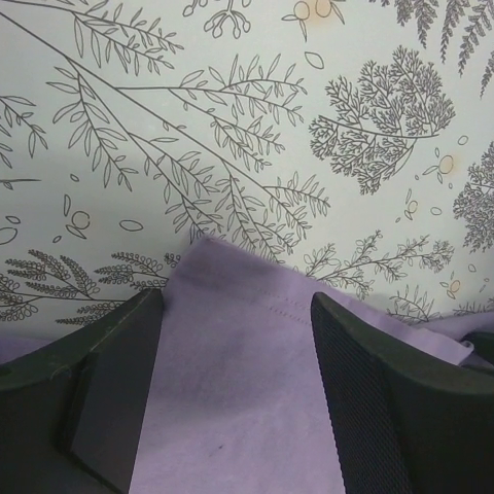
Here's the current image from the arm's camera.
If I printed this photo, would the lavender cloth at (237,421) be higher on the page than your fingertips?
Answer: No
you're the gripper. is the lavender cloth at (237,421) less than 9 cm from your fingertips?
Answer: Yes
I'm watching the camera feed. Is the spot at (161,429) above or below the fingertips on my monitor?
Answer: Below
